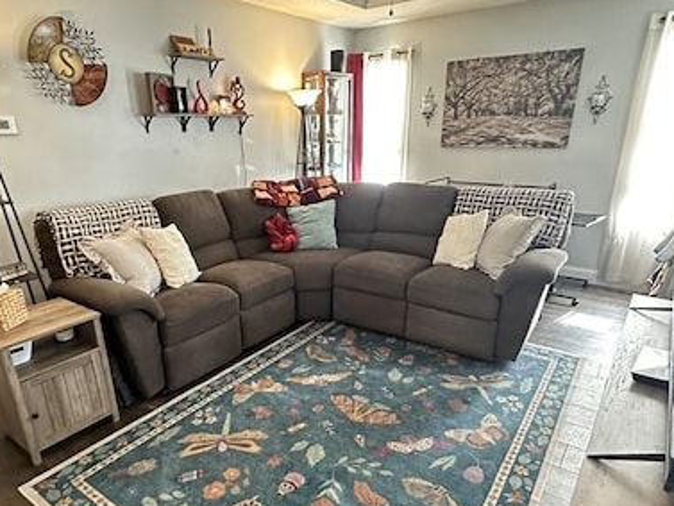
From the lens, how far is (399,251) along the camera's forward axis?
370 cm

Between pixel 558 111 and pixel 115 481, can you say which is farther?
pixel 558 111

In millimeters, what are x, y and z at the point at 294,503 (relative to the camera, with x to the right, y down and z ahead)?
(-175, 996, 1706)

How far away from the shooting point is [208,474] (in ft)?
6.02

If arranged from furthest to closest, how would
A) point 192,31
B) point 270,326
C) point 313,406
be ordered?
point 192,31, point 270,326, point 313,406

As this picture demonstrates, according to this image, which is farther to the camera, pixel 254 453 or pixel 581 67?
pixel 581 67

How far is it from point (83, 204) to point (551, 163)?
157 inches

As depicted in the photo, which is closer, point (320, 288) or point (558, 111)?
point (320, 288)

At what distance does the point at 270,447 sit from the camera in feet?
6.65

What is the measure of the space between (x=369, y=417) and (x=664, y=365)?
4.06 ft

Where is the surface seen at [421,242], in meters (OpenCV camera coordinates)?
(0.63, -0.06, 3.66)

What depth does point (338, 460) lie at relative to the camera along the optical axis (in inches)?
77.2

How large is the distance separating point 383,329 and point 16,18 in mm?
2980

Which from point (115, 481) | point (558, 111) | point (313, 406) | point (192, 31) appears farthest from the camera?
point (558, 111)

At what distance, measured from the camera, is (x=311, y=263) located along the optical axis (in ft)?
11.1

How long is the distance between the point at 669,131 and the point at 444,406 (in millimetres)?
3075

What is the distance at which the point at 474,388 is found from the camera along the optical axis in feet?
8.48

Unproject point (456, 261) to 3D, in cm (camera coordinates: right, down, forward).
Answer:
(79, 8, 318)

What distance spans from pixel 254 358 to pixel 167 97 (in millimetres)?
2078

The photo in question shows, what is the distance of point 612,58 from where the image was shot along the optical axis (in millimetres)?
4138

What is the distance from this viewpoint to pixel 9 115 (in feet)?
8.75

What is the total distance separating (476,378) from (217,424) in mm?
1511

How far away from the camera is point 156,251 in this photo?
280 centimetres
